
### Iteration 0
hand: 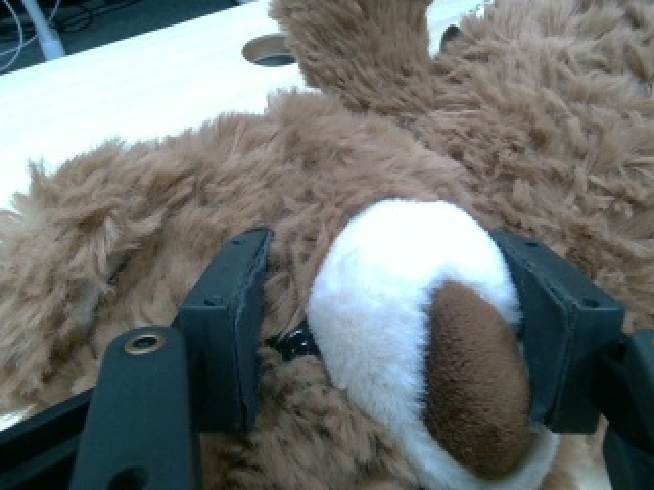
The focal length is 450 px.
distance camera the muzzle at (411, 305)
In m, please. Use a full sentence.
The muzzle at (411, 305) appears at a camera distance of 0.082 m.

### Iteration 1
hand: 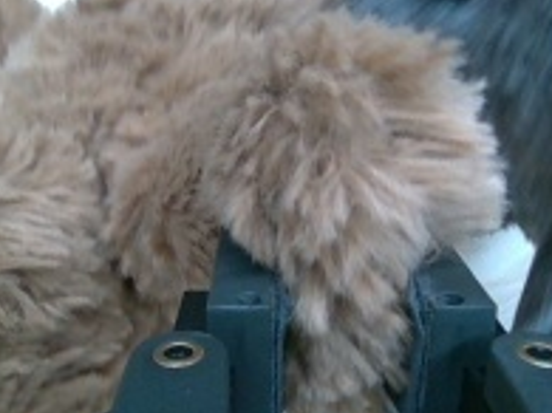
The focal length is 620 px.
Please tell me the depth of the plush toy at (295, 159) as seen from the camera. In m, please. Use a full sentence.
The distance between the lens and the plush toy at (295, 159) is 0.094 m.

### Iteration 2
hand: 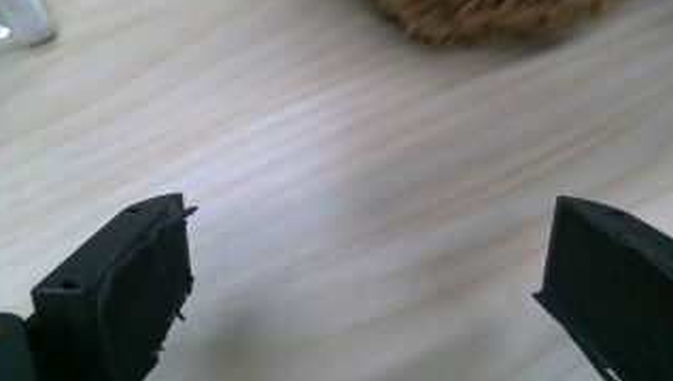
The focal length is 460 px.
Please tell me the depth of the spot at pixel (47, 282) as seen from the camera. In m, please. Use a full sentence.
From the look of it, the spot at pixel (47, 282) is 0.059 m from the camera.
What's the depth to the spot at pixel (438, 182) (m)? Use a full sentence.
From the lens, the spot at pixel (438, 182) is about 0.132 m away.
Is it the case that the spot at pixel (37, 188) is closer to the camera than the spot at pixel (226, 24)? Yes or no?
yes

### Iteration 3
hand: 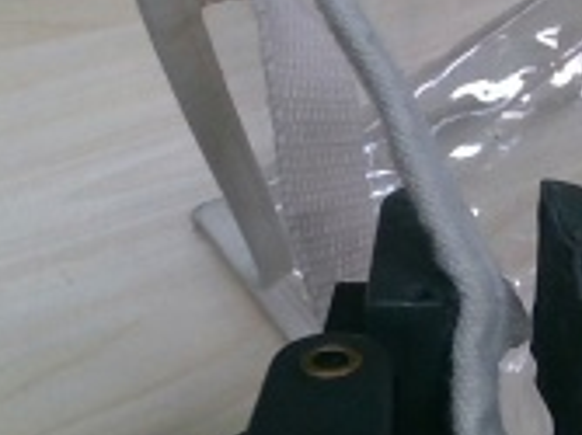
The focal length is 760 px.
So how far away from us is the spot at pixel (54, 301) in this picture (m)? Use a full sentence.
Looking through the camera, the spot at pixel (54, 301) is about 0.256 m away.
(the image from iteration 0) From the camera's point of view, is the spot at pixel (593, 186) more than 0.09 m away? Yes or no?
yes
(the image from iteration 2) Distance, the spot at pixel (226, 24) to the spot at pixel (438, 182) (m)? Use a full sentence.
A string stretched from the spot at pixel (226, 24) to the spot at pixel (438, 182) would measure 0.090 m.
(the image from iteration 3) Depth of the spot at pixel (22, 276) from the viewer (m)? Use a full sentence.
Along the camera's viewing axis, the spot at pixel (22, 276) is 0.258 m out.
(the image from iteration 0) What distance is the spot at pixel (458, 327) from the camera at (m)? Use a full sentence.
From where the picture was taken, the spot at pixel (458, 327) is about 0.079 m away.
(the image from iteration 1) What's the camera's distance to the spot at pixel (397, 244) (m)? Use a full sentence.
The spot at pixel (397, 244) is at a depth of 0.089 m.
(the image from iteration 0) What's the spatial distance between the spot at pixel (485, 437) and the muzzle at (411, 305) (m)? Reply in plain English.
Straight-line distance, the spot at pixel (485, 437) to the muzzle at (411, 305): 0.025 m.
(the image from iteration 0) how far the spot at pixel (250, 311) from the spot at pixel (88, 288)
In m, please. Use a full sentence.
As the crow flies, the spot at pixel (250, 311) to the spot at pixel (88, 288) is 0.039 m.
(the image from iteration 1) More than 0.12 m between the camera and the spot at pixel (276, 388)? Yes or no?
no
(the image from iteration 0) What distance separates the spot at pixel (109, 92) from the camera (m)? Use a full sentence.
The range from the camera to the spot at pixel (109, 92) is 0.291 m.
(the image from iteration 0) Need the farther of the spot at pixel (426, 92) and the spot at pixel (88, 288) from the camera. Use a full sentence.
Looking at the spot at pixel (426, 92) and the spot at pixel (88, 288), the one further back is the spot at pixel (426, 92).
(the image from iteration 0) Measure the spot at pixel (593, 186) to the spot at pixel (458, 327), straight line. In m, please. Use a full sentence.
From the spot at pixel (593, 186) to the spot at pixel (458, 327) it is 0.067 m.
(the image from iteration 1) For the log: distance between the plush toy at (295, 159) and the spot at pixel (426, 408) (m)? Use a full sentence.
The distance from the plush toy at (295, 159) to the spot at pixel (426, 408) is 0.040 m.
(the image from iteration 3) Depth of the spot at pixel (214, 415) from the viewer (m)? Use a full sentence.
The camera sees the spot at pixel (214, 415) at a depth of 0.243 m.
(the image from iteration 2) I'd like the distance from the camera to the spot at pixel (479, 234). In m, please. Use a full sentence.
From the lens, the spot at pixel (479, 234) is about 0.125 m away.
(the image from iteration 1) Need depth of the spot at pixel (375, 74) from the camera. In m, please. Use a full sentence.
The spot at pixel (375, 74) appears at a camera distance of 0.097 m.
